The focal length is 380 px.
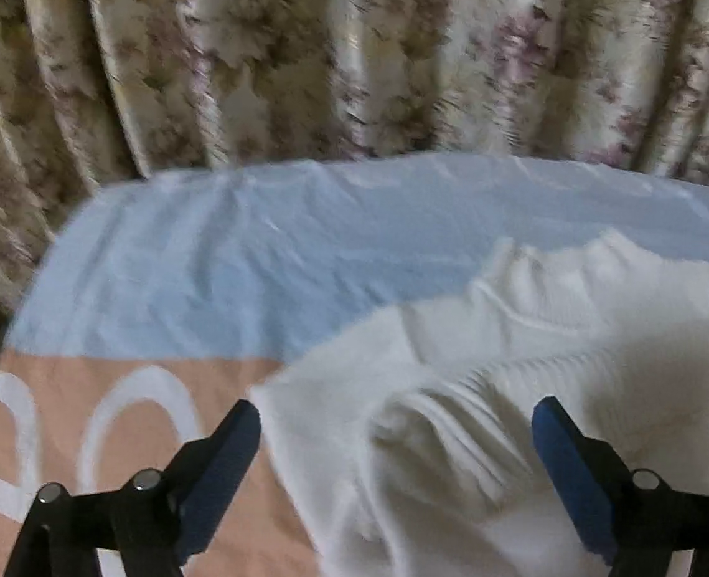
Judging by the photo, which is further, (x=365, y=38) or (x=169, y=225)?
(x=365, y=38)

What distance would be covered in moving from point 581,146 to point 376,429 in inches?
24.99

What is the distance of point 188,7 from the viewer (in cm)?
35.3

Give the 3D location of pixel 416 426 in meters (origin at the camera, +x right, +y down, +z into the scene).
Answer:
(0.030, 0.069, 0.181)

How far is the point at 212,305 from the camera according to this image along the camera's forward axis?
271 millimetres

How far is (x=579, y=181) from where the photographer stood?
1.195ft

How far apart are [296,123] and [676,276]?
58.9 cm

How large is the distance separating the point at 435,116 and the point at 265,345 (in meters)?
0.537

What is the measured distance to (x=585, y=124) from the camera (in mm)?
533

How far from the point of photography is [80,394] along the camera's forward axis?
0.727 feet

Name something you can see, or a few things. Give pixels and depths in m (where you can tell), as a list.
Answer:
- small white knit sweater (612, 402)
- floral curtain (394, 41): 0.470 m

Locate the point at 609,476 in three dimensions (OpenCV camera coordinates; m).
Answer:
(0.056, 0.042, 0.064)

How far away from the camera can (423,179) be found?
1.193 ft

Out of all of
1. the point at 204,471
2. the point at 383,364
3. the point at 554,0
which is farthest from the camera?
the point at 554,0

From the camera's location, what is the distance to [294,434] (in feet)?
0.629

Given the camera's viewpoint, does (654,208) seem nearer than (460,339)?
No

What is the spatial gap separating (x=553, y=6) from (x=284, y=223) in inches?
17.46

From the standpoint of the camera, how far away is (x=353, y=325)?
249mm
